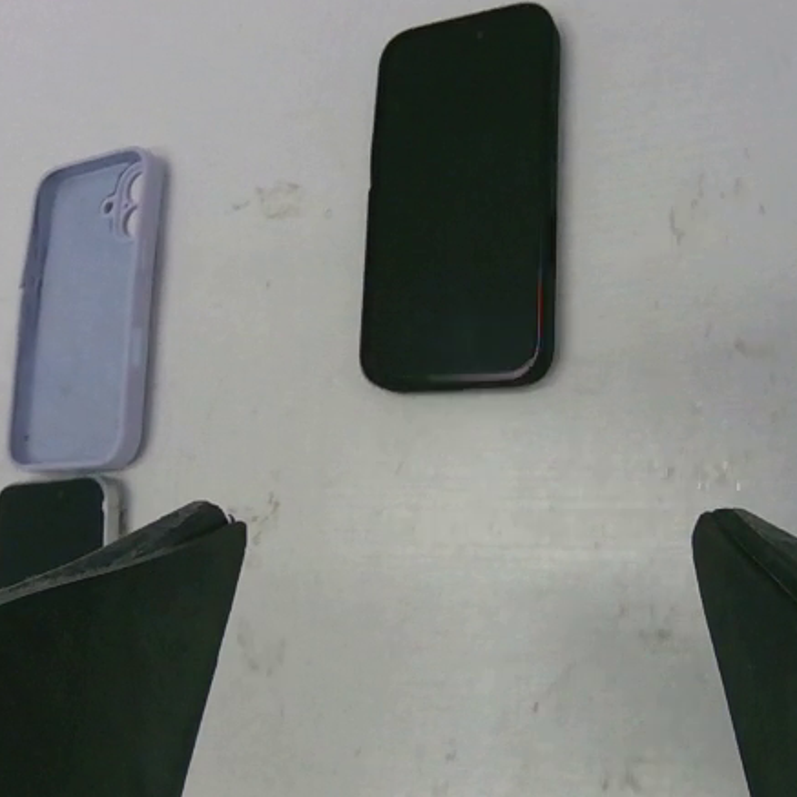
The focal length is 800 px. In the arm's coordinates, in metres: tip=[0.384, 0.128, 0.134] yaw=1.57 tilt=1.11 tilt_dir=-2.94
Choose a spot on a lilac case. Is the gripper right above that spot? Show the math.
Lilac case: at (86, 316)
Going straight down, the gripper lands at: (614, 546)
Offset right in the picture ≈ -0.246 m
Offset up in the picture ≈ 0.112 m
Picture right, in the arm's axes = (cos(yaw), sin(yaw)) = (cos(1.57), sin(1.57)) = (0.001, 1.000)
Picture up, in the arm's axes = (-sin(yaw), cos(yaw)) = (-1.000, 0.001)
Move = offset right * picture right + offset up * picture up = -0.246 * (0.001, 1.000) + 0.112 * (-1.000, 0.001) = (-0.112, -0.246) m
New position = tip + move = (0.384, 0.128) + (-0.112, -0.246) = (0.272, -0.118) m
Distance to move = sqrt((-0.112)^2 + (-0.246)^2) = 0.270 m
Lined up (within 0.02 m)? 0.270 >= 0.02, so no
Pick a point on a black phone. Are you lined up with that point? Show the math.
Black phone: at (464, 197)
Going straight down, the gripper lands at: (614, 546)
Offset right in the picture ≈ -0.050 m
Offset up in the picture ≈ 0.132 m
Picture right, in the arm's axes = (cos(yaw), sin(yaw)) = (cos(1.57), sin(1.57)) = (0.001, 1.000)
Picture up, in the arm's axes = (-sin(yaw), cos(yaw)) = (-1.000, 0.001)
Move = offset right * picture right + offset up * picture up = -0.050 * (0.001, 1.000) + 0.132 * (-1.000, 0.001) = (-0.132, -0.050) m
New position = tip + move = (0.384, 0.128) + (-0.132, -0.050) = (0.252, 0.078) m
Distance to move = sqrt((-0.132)^2 + (-0.050)^2) = 0.141 m
Lined up (within 0.02 m)? 0.141 >= 0.02, so no
